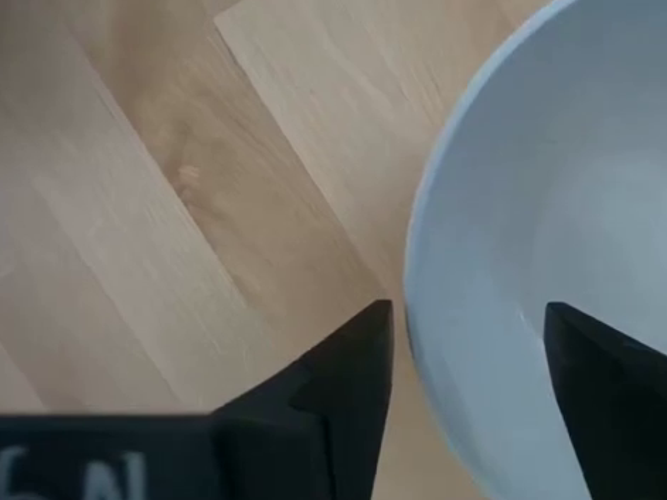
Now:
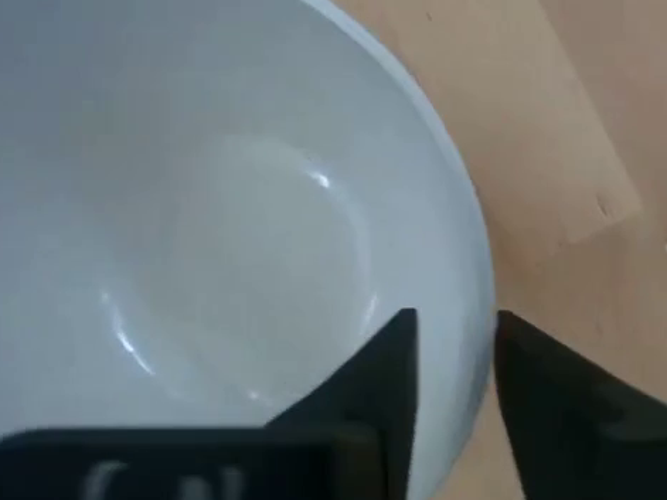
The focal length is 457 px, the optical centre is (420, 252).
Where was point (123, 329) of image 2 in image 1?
out of view
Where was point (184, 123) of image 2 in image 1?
out of view
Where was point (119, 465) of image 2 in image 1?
on the gripper
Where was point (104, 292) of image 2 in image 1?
out of view
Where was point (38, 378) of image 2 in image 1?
out of view
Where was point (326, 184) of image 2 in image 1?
out of view
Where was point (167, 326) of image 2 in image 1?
out of view
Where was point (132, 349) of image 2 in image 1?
out of view
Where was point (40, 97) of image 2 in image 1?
out of view
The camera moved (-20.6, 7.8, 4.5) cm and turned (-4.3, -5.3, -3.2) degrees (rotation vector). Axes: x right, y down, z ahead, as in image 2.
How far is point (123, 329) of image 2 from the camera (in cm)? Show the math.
Same point in image 1: out of view, so can't triangulate
Depth by eye ~ 14.4 cm
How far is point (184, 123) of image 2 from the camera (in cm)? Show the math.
Same point in image 1: out of view, so can't triangulate
Depth by eye ~ 13.5 cm
